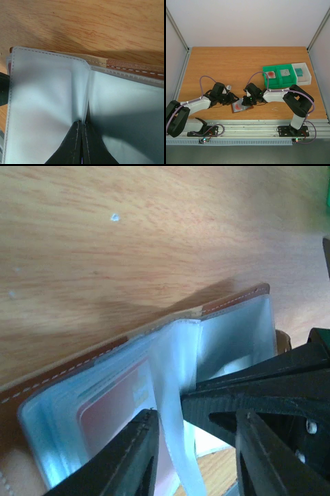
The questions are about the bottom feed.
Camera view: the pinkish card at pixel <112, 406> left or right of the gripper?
left
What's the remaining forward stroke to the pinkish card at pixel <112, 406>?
about 1.0 cm
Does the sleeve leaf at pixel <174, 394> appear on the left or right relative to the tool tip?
left
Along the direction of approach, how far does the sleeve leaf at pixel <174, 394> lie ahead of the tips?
about 3.3 cm
